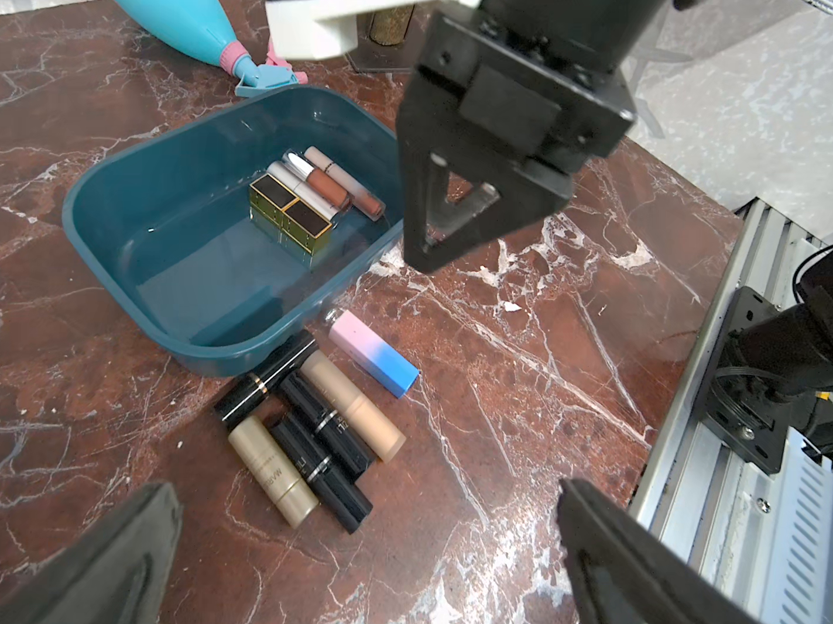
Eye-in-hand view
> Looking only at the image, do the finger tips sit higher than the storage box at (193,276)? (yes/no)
no
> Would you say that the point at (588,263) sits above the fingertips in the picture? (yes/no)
yes
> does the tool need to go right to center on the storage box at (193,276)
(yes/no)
no
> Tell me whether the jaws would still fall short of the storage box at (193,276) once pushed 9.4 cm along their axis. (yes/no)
yes
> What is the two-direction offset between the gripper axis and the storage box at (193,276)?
13.1 cm to the left, 4.8 cm down
